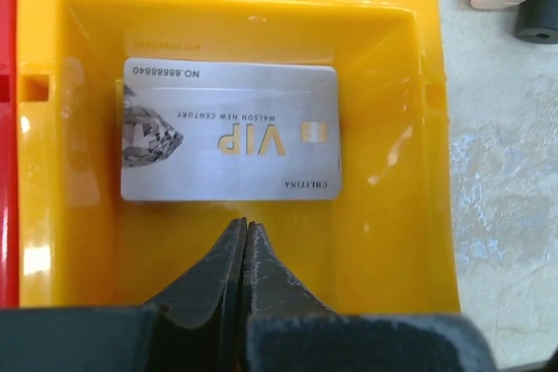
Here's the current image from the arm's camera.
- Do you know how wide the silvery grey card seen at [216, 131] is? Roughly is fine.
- roughly 5 centimeters
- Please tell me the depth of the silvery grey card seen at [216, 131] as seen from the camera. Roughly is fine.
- roughly 15 centimeters
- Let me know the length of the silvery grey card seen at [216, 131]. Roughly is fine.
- roughly 9 centimeters
